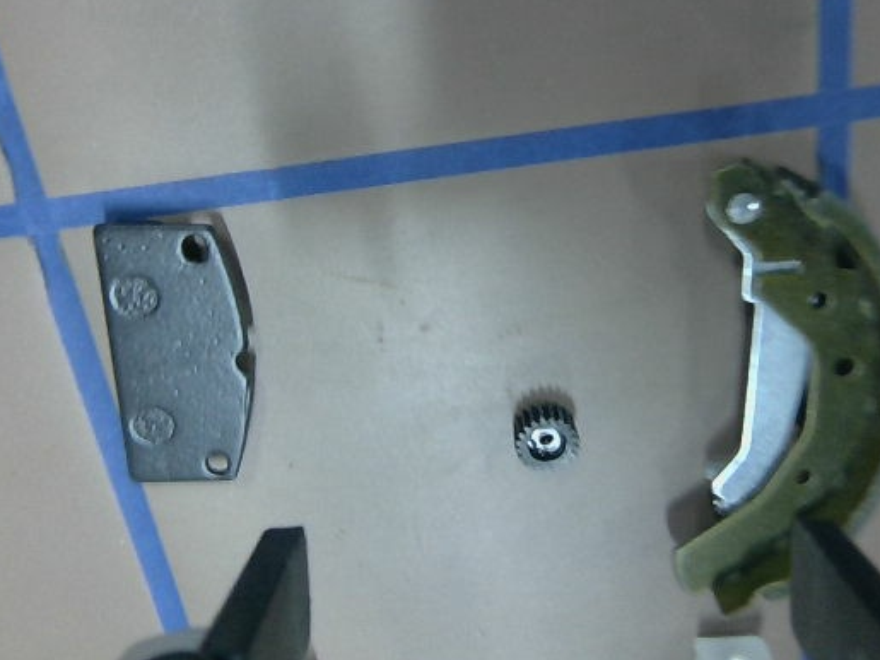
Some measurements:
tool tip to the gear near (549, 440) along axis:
10.9 cm
